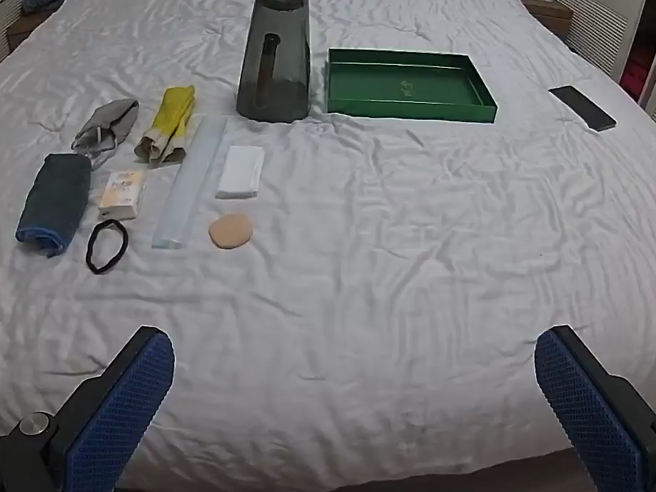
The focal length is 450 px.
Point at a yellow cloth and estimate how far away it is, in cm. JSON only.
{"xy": [163, 143], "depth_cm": 62.1}
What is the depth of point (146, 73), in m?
0.853
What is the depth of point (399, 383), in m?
0.448
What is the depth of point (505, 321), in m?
0.496
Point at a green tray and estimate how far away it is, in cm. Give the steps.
Location: (382, 84)
Edges: (326, 81), (487, 89)
Span in pixels = √((487 − 326)² + (89 − 81)²) = 161 px
Physical span ≈ 32.5 cm
Distance = focal length × physical span ÷ span in pixels = 450 × 32.5 ÷ 161 = 90.8 cm
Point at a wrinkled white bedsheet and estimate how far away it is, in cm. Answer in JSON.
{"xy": [362, 342], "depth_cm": 46.2}
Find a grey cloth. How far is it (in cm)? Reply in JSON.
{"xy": [112, 120], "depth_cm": 66.4}
